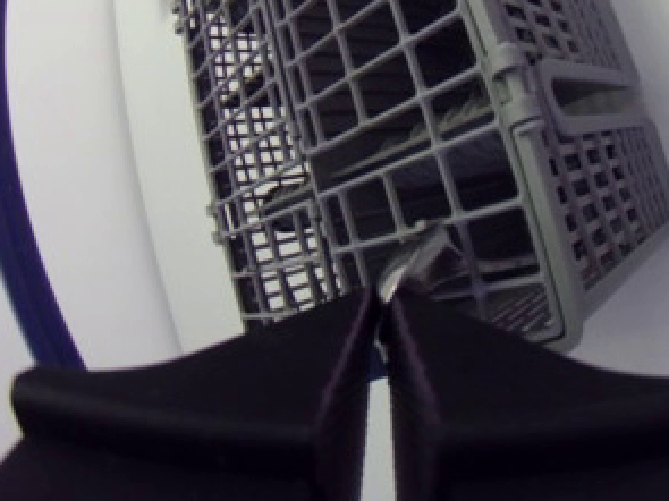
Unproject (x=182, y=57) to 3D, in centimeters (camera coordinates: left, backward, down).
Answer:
(16.2, -49.3, -19.5)

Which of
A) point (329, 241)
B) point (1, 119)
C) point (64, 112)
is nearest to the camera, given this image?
point (1, 119)

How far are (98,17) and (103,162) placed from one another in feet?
0.78

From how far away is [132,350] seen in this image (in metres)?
0.62

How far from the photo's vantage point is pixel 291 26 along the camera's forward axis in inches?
5.96

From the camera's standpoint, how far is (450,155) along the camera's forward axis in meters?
0.12

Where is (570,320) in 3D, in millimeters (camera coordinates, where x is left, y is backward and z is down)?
(-49, -101, 16)

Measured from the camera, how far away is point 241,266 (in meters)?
0.21

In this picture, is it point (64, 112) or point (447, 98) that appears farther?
point (64, 112)

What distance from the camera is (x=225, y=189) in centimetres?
21.2

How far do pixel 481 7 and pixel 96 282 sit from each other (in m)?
0.62

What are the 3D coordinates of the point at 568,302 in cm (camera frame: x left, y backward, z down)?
(-4.9, -10.1, 1.2)

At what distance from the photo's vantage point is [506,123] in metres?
0.11

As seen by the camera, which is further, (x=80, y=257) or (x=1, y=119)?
(x=80, y=257)

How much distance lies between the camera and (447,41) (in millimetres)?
120

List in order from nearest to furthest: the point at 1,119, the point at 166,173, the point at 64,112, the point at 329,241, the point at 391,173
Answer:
1. the point at 1,119
2. the point at 391,173
3. the point at 329,241
4. the point at 166,173
5. the point at 64,112

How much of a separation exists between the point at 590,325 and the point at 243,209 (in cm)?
16.4

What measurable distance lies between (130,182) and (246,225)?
53.9 cm

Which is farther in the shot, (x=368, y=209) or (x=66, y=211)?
(x=66, y=211)

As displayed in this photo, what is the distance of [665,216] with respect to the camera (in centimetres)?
16.0

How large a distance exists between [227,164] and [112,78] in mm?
591

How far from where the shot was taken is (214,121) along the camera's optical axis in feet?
0.69

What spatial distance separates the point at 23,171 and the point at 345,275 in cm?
59.7
